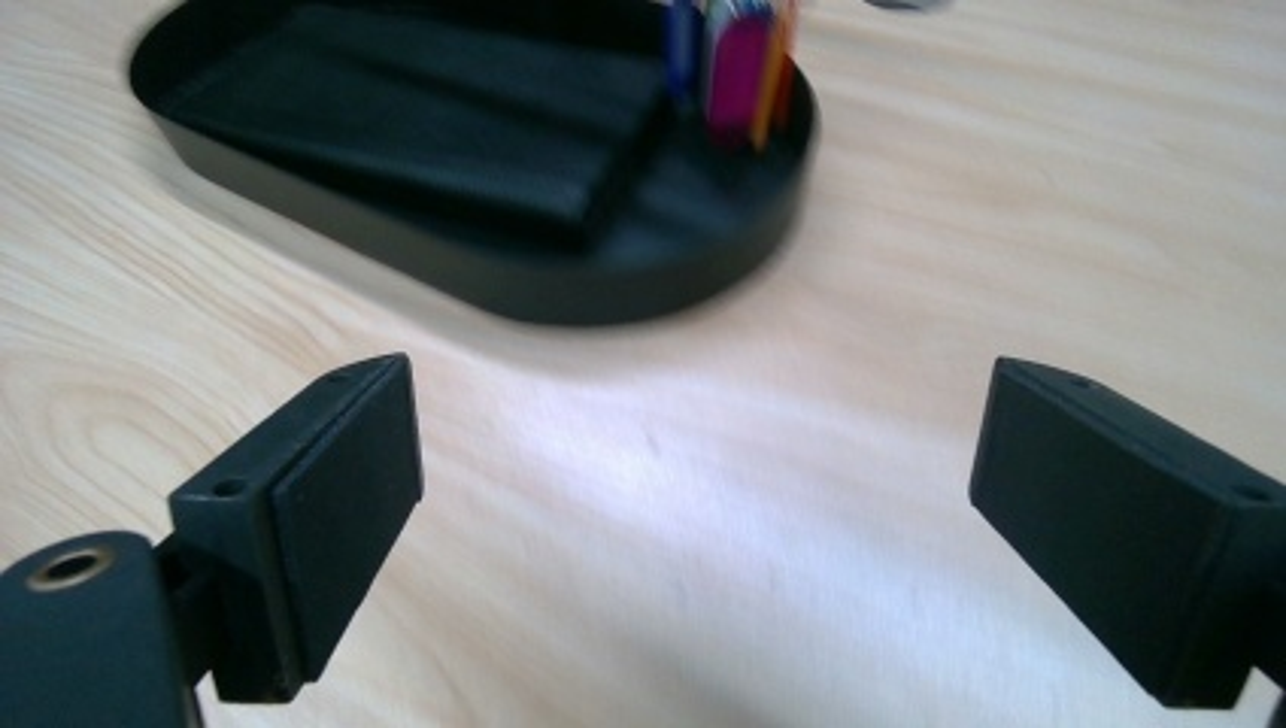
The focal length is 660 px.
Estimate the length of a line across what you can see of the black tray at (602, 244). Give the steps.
Real span: about 23.7 cm
Opposite edges: (186, 162), (805, 162)
Span in pixels = 805 - 186 = 619 px
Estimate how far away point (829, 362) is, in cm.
19.9
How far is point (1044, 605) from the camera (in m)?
0.155
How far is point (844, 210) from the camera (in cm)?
24.0
